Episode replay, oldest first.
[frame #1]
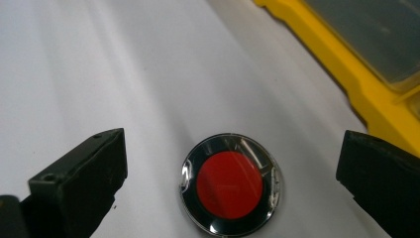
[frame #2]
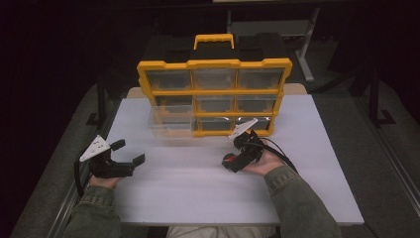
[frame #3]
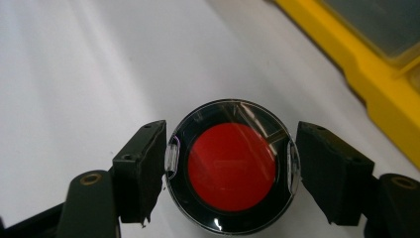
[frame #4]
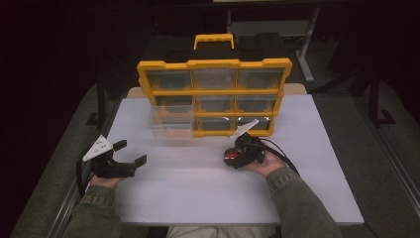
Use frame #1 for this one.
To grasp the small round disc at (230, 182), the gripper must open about 0.062 m.
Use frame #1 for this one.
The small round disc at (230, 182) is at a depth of 0.134 m.
